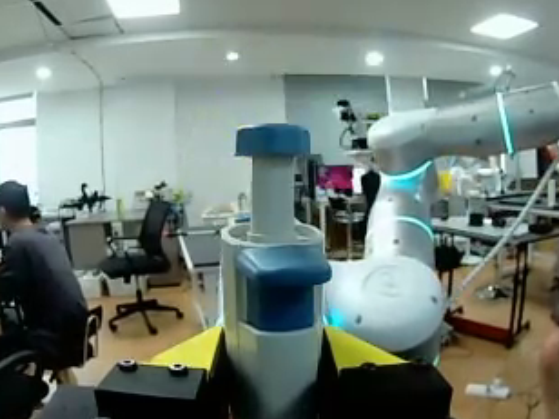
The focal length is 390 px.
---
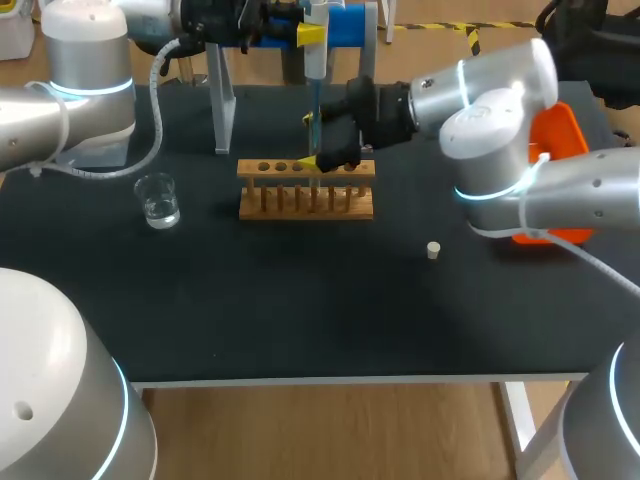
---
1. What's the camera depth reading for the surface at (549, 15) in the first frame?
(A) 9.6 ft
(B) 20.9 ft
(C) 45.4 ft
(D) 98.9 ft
(A) 9.6 ft
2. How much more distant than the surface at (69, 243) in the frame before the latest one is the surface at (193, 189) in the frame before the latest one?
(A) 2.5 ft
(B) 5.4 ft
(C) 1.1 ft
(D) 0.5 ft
(B) 5.4 ft
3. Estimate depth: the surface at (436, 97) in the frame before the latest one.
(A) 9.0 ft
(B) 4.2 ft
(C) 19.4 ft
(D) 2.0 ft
(C) 19.4 ft
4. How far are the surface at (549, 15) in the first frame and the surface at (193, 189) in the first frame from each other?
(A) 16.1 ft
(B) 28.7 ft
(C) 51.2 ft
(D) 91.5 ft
(A) 16.1 ft
